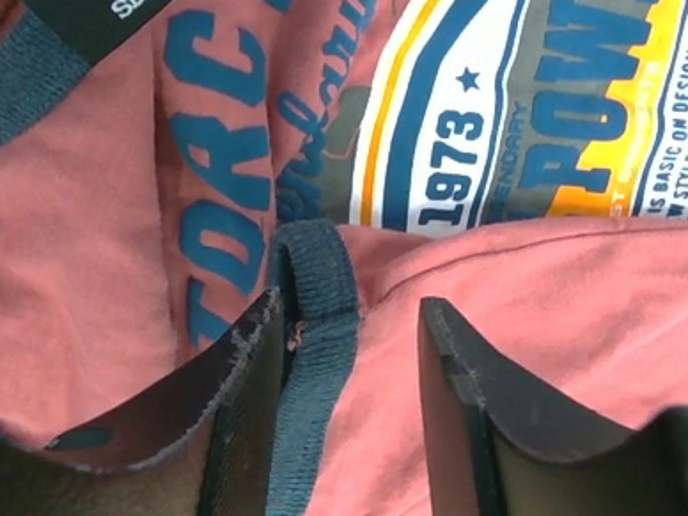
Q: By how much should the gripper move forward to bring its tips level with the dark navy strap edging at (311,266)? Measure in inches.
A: 0.4 inches
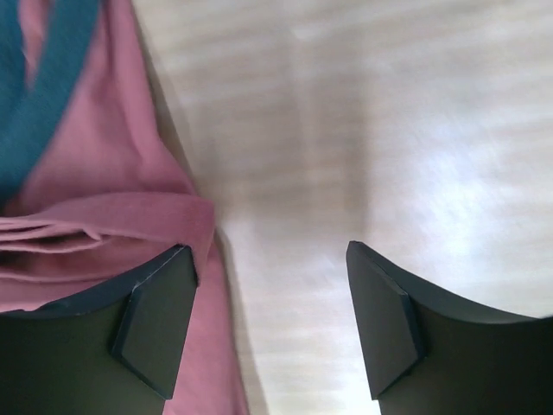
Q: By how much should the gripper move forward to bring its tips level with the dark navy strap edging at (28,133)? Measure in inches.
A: 1.7 inches
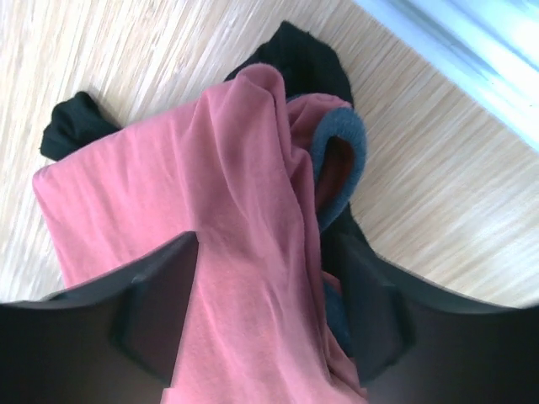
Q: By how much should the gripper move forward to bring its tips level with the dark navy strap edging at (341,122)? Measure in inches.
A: 1.1 inches
